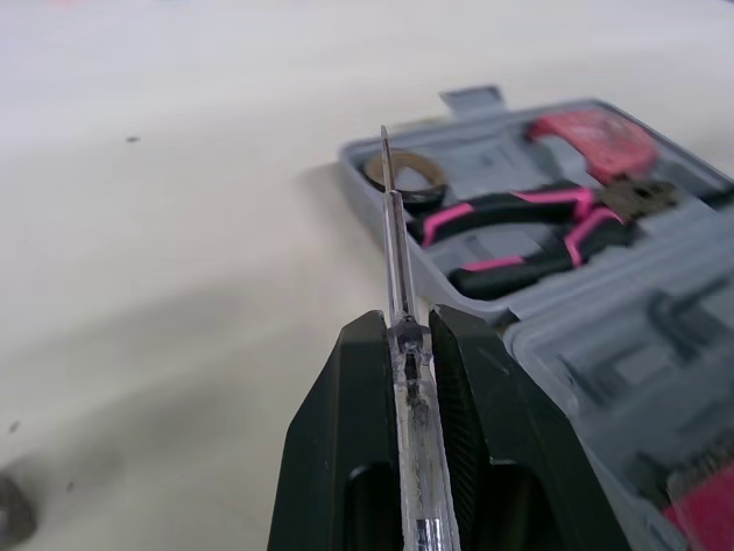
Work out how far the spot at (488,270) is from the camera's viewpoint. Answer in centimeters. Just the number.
17.2
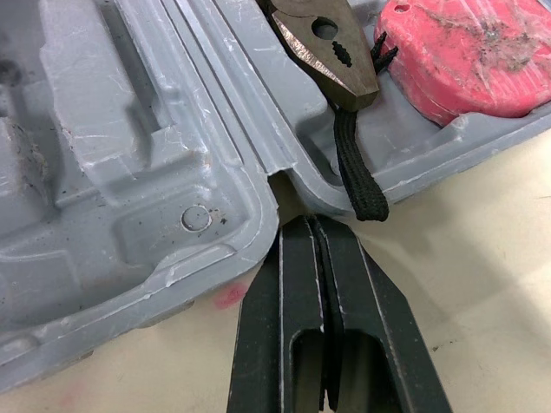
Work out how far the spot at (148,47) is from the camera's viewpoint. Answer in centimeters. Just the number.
10.1
